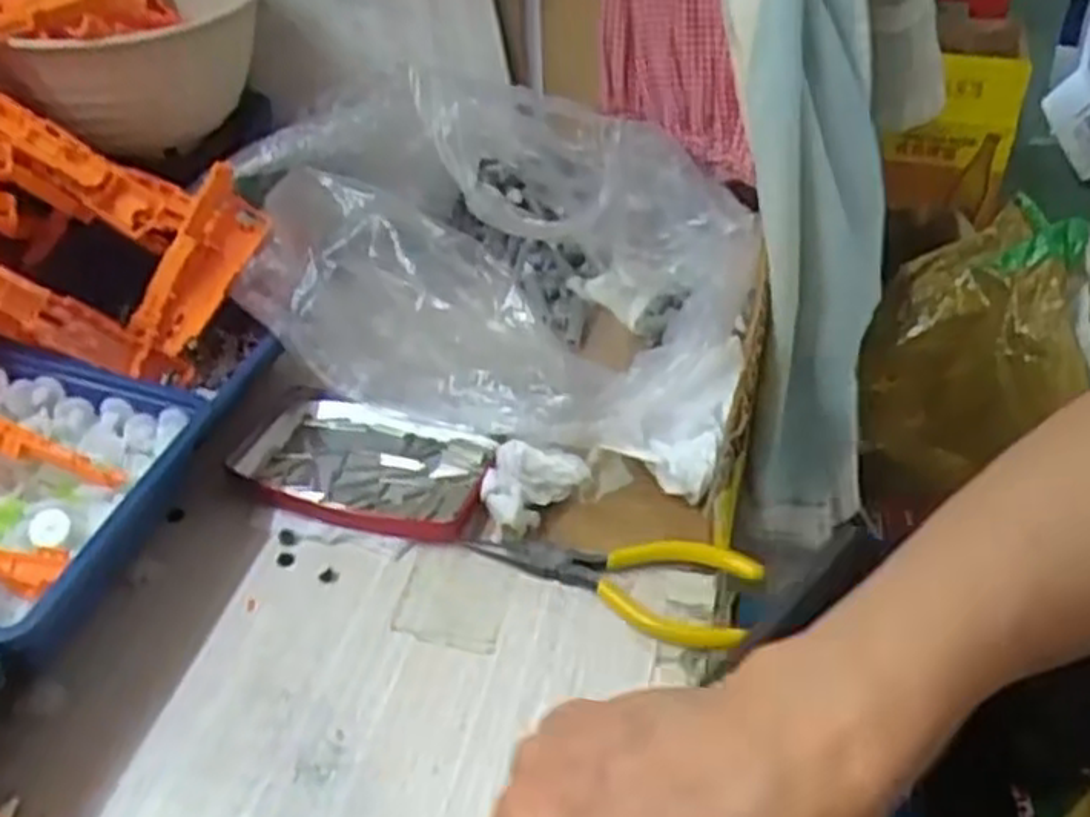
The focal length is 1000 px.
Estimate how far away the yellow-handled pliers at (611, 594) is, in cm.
42.5
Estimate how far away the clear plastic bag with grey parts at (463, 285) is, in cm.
53.6
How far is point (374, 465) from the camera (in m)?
0.47
